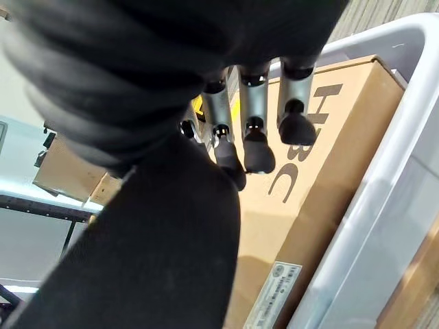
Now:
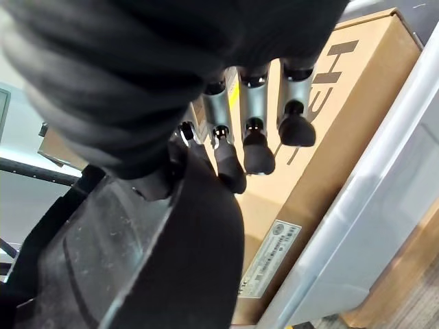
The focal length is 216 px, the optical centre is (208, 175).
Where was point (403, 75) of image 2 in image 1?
[389, 115]
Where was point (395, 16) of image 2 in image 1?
[376, 62]
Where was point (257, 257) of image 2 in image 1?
[258, 301]
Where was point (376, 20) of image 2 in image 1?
[357, 65]
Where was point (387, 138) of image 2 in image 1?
[379, 176]
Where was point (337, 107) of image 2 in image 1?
[327, 148]
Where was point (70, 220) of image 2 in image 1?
hidden
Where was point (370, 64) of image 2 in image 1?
[356, 107]
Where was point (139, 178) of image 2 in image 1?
on the gripper
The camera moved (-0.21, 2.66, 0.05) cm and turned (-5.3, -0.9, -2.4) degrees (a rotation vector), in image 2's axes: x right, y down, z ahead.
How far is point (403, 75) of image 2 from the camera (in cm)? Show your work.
Match in image 1: (389, 115)
Lens distortion: small
Without the rotation = (389, 115) rotated by (5.3, 0.9, 2.4) degrees = (403, 100)
Shift in y = 100 − 75 = 25 px
Pixels from centre = 100 − 175 = -75 px
Depth = (focal length × move down − pixels from centre × move ahead) / shift = (216 × 2.66 − (-75) × 0.05) / 25 = (574.56 − (-3.75)) / 25 = 578.31 / 25 = 23.1 cm
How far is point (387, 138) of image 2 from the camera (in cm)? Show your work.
Match in image 1: (379, 176)
Lens distortion: small
Without the rotation = (379, 176) rotated by (5.3, 0.9, 2.4) degrees = (385, 163)
Shift in y = 163 − 138 = 25 px
Pixels from centre = 163 − 175 = -12 px
Depth = (focal length × move down − pixels from centre × move ahead) / shift = (216 × 2.66 − (-12) × 0.05) / 25 = (574.56 − (-0.6)) / 25 = 575.16 / 25 = 23.0 cm
